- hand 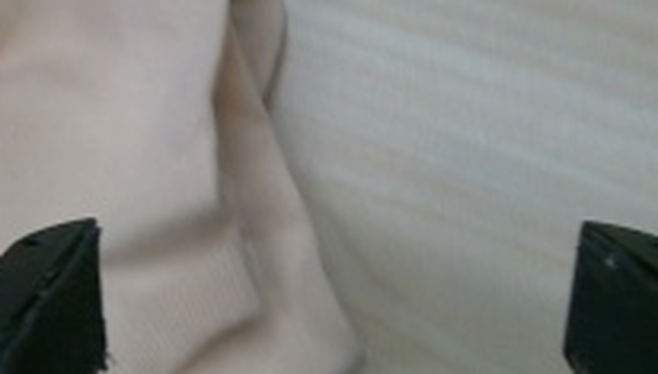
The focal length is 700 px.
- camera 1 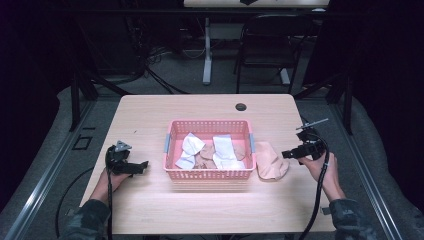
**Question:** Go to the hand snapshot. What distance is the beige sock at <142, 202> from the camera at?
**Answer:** 182 millimeters

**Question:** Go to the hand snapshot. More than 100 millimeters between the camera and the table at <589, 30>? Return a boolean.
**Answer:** True

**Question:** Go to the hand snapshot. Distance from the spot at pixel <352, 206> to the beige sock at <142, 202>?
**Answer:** 56 millimeters

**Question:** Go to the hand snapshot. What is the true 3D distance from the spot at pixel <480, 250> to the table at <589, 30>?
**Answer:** 66 millimeters

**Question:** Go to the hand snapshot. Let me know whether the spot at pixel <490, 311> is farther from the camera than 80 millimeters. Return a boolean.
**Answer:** True

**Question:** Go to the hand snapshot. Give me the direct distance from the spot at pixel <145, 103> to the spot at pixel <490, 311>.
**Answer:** 105 millimeters

